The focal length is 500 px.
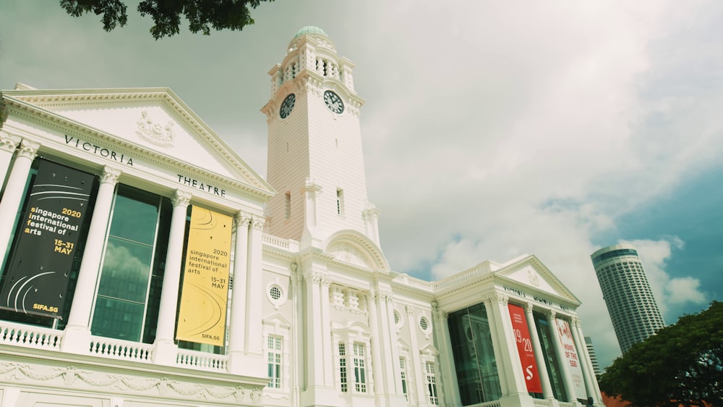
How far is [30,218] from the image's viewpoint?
16703 millimetres

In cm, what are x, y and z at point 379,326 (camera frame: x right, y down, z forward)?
(104, 722, 2934)

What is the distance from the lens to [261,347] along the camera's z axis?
20703 millimetres

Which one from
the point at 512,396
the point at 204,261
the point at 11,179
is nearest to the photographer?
the point at 11,179

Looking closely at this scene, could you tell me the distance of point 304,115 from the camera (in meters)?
34.5

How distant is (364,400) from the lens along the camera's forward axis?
26266mm

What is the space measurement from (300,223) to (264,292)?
6.00 m

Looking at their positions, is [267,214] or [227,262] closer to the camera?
[227,262]

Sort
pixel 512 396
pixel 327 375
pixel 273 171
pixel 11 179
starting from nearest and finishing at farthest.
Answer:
1. pixel 11 179
2. pixel 327 375
3. pixel 512 396
4. pixel 273 171

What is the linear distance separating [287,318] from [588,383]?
24480 mm

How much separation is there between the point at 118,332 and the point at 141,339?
84cm

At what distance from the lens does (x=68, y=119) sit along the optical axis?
731 inches

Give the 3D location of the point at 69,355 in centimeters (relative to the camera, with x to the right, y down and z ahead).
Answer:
(-918, 479, 1566)

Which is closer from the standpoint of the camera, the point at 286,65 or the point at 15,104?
the point at 15,104

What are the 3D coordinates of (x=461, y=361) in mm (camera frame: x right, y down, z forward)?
(6744, 10591, 33531)

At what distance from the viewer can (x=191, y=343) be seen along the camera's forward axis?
20344mm

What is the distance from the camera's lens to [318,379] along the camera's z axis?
2431 cm

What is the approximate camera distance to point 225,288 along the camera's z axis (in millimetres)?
20922

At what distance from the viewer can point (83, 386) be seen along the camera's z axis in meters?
15.8

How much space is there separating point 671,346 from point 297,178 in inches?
1005

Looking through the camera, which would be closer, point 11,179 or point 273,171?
point 11,179

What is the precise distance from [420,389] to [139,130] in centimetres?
2159

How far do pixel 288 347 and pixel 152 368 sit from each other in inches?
347
